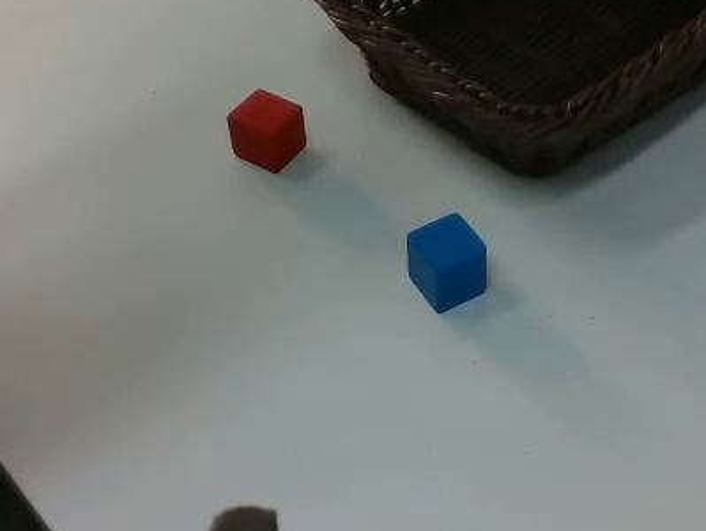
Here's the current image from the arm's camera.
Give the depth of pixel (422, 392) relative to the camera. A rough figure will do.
47 centimeters.
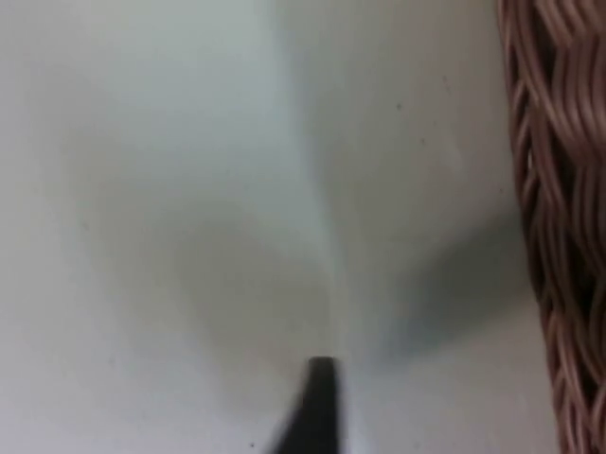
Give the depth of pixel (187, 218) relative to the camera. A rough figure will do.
12 centimeters.
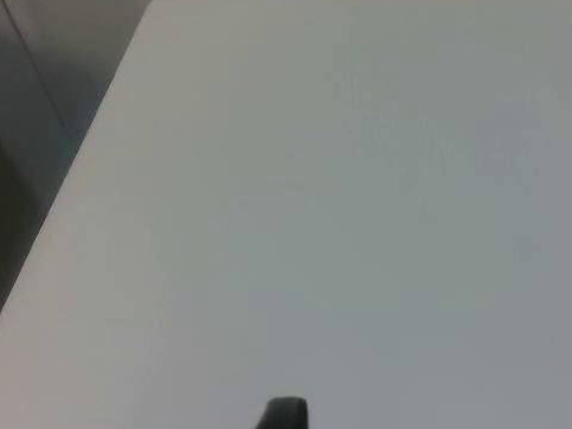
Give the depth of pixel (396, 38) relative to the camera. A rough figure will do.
69 centimeters.
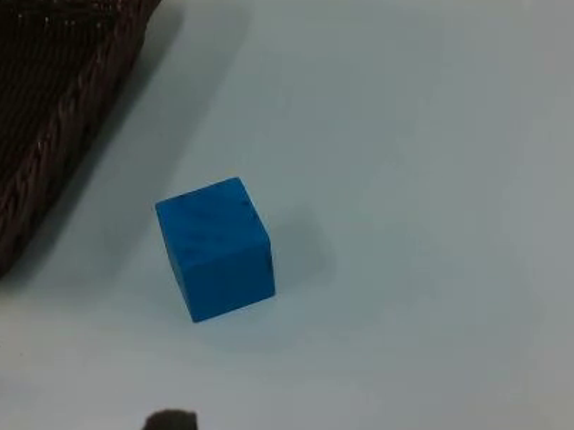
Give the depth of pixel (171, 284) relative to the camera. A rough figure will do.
49 centimeters.
